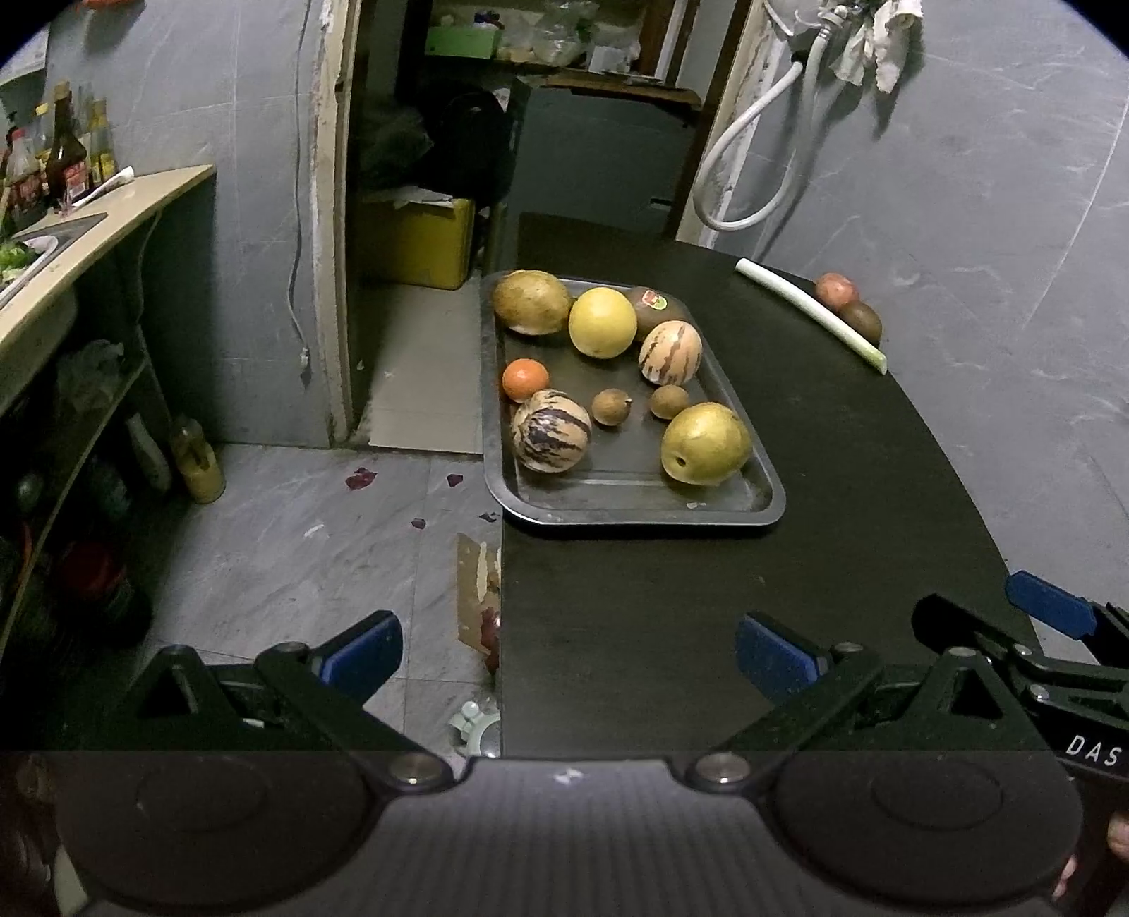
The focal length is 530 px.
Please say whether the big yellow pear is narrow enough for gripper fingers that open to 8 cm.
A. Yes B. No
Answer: A.
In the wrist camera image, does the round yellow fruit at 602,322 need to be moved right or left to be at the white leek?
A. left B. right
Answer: B.
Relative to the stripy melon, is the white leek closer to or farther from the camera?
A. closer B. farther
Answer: B.
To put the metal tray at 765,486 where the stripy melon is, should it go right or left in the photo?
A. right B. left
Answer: B.
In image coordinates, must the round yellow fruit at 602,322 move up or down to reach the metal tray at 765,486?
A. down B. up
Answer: A.
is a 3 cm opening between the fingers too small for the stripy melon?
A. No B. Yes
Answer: B.
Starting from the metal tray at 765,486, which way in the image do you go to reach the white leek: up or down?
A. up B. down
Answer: A.
